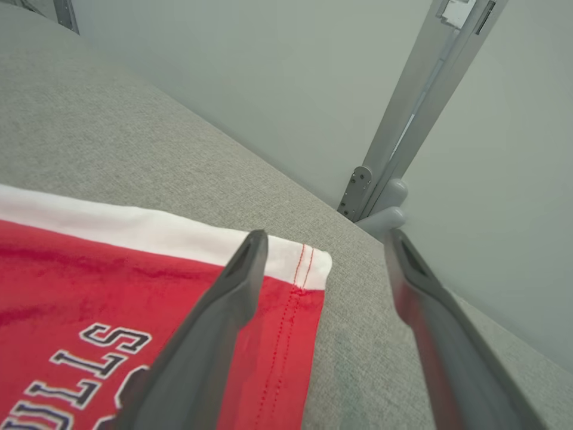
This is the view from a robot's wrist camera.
(1) Tell me whether point 320,413 is closer to the camera than point 109,129. (yes/no)
Solution: Yes.
(2) Tell me whether point 151,149 is closer to the camera than point 379,332. (yes/no)
Solution: No.
(3) How far into the scene is point 328,369, counting from the camera?
Solution: 161 millimeters from the camera.
(4) what is distance of point 364,380 to the camera
Solution: Looks like 161 millimeters.
(5) camera to point 358,414 distance pls
Solution: Somewhere near 147 millimeters.
(6) distance from point 151,149 to point 328,369?
Solution: I get 217 millimeters.
